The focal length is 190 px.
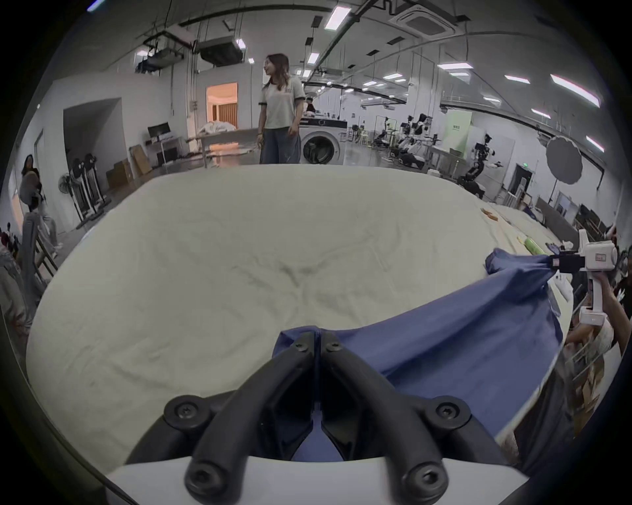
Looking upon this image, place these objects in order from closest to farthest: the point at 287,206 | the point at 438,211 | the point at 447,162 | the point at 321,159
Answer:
1. the point at 287,206
2. the point at 438,211
3. the point at 321,159
4. the point at 447,162

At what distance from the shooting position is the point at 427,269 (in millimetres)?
335

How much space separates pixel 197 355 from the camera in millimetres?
180

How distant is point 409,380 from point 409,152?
5.452 metres

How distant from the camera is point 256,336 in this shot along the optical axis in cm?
21.5

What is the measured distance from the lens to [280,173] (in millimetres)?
743

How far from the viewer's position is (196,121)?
4.475 metres

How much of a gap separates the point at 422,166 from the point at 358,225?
5.210 m

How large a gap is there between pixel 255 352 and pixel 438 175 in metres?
5.126

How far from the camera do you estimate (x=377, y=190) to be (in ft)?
2.173

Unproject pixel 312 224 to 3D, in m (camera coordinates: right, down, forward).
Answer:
(-0.010, -0.065, 0.428)

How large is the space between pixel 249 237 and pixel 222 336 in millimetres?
218

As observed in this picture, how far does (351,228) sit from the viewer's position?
1.410 ft

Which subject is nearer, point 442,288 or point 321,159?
point 442,288

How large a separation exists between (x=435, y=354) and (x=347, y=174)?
0.794 meters

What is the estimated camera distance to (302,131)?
170.5 cm

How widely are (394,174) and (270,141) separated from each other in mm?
1178

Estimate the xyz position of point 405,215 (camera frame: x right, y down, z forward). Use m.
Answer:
(0.267, -0.113, 0.516)

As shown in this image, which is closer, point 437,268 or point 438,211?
point 437,268

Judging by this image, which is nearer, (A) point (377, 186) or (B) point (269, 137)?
(A) point (377, 186)

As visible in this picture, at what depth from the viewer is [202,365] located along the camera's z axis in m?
0.171

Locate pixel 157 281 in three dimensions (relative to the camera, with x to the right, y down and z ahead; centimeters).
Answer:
(-28.7, 5.2, 25.3)

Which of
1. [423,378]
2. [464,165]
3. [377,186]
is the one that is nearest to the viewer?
[423,378]
